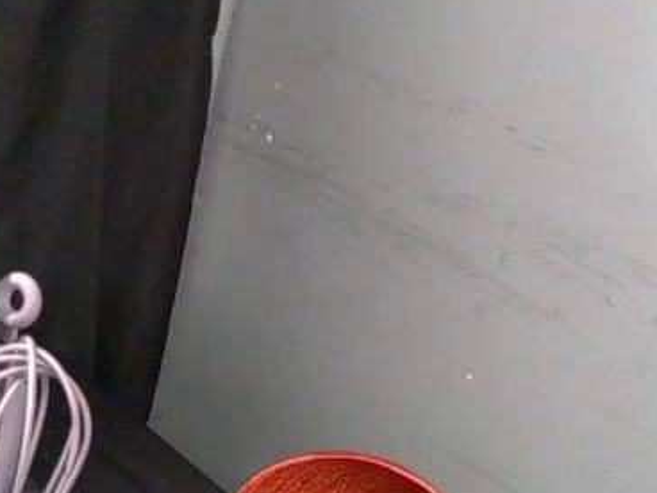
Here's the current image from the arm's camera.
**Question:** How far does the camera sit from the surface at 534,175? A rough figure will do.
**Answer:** Looks like 67 centimetres.

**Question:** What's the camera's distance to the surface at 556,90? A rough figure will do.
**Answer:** It's 65 centimetres away.

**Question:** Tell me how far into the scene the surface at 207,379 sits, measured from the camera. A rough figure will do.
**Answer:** That's 95 centimetres.

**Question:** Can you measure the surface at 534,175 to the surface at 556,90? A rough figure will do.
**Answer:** I get 8 centimetres.

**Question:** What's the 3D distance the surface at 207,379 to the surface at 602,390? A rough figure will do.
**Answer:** Around 51 centimetres, point to point.

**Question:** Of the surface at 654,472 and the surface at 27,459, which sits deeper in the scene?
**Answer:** That would be the surface at 654,472.

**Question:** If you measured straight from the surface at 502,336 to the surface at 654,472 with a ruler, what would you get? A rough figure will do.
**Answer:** About 18 centimetres apart.

